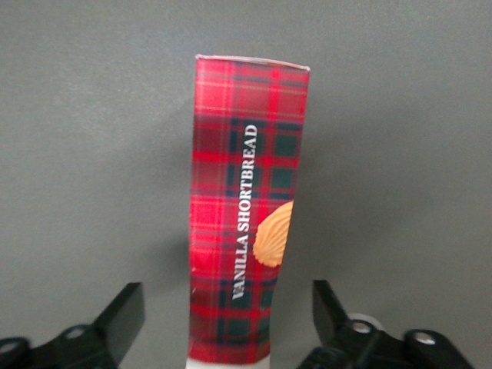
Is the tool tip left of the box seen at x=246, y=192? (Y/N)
Y

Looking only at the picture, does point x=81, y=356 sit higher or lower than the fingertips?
lower

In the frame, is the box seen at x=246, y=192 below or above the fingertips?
above

